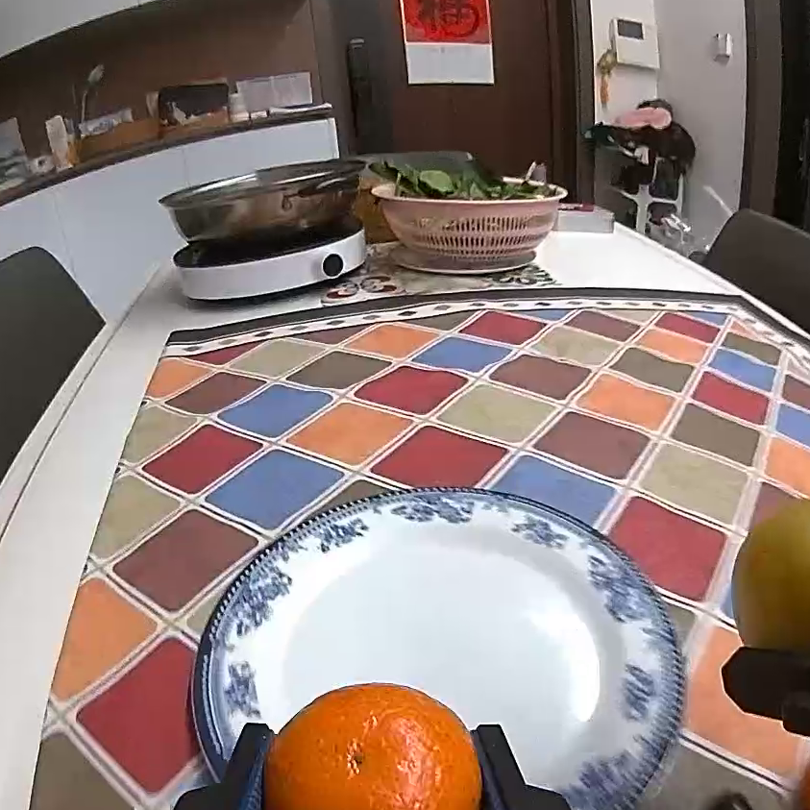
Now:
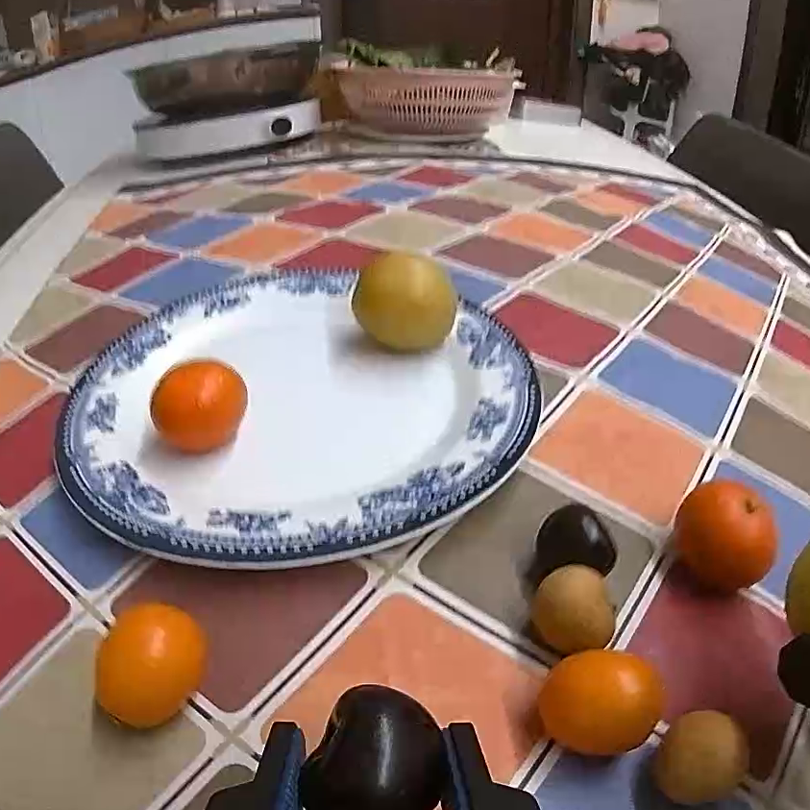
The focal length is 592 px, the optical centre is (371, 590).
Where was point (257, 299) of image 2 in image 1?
[374, 524]
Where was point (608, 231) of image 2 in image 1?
[685, 388]
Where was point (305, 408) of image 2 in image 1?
[458, 683]
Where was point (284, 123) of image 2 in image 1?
[336, 261]
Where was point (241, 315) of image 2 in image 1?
[361, 550]
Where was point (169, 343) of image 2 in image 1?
[291, 589]
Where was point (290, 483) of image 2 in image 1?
hidden
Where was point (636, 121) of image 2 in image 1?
[648, 202]
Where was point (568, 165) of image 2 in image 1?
[621, 293]
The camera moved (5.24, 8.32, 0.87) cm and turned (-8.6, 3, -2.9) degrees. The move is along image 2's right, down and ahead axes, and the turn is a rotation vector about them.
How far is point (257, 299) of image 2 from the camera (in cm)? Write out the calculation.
Same point in image 1: (374, 524)
Lens distortion: too large to triangulate
Estimated depth ≈ 30.0 cm
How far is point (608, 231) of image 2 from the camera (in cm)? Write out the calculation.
Same point in image 1: (685, 388)
Lens distortion: too large to triangulate
Estimated depth ≈ 40.2 cm
